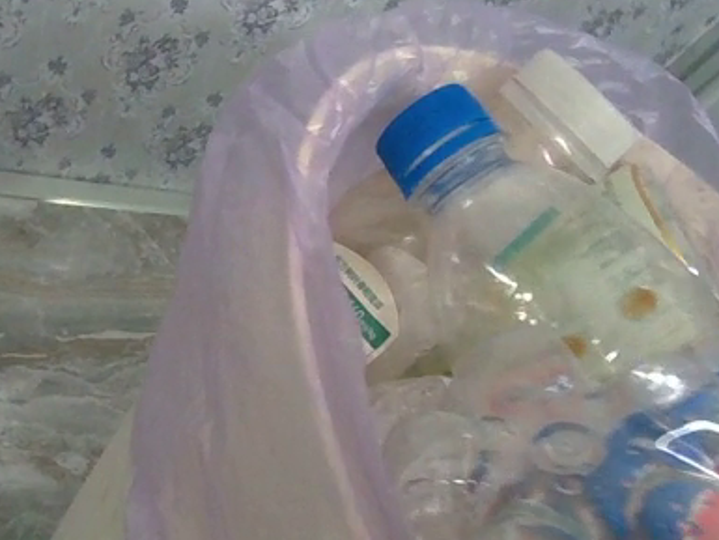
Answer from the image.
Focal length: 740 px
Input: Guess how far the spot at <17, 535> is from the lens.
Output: around 344 mm
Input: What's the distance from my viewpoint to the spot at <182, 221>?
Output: around 553 mm
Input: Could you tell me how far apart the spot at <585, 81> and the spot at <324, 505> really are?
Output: around 164 mm
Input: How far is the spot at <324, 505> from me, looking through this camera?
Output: around 101 mm
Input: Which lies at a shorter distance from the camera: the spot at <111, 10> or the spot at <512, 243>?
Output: the spot at <512, 243>
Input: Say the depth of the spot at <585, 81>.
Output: around 222 mm
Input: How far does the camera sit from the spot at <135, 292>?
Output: around 484 mm
